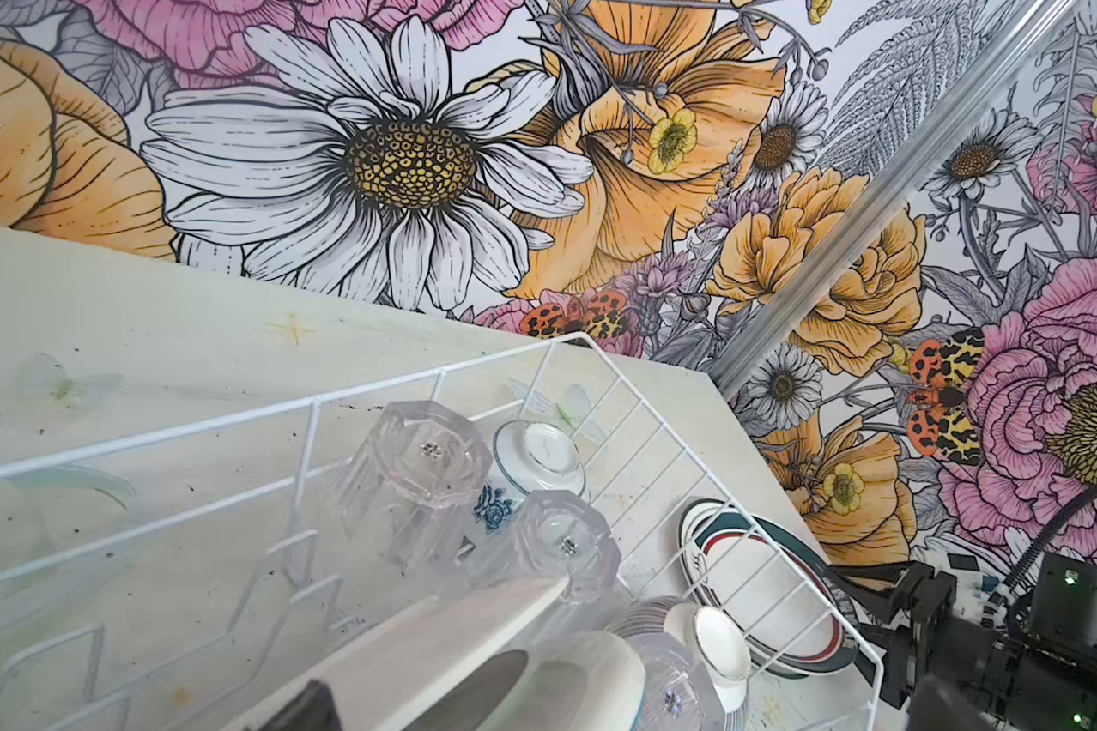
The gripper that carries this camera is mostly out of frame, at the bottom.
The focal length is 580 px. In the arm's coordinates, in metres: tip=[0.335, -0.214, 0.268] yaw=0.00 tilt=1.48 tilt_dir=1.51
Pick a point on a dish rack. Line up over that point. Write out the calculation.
Dish rack: pixel (33, 668)
Where the gripper would land: below the image
Offset right in the image ≈ -0.135 m
Offset up in the image ≈ 0.099 m
Image right, in the arm's axes = (cos(yaw), sin(yaw)) = (cos(0.00), sin(0.00)) = (1.000, 0.000)
Image up, in the arm's axes = (-sin(yaw), cos(yaw)) = (0.000, 1.000)
Move = offset right × image right + offset up × image up = -0.135 × (1.000, 0.000) + 0.099 × (0.000, 1.000) = (-0.135, 0.099) m
Target = tip + move = (0.335, -0.214) + (-0.135, 0.099) = (0.200, -0.115) m
Length of the move = √((-0.135)² + 0.099²) = 0.167 m
Lined up already (within 0.02 m)? 0.167 ≥ 0.02, so no
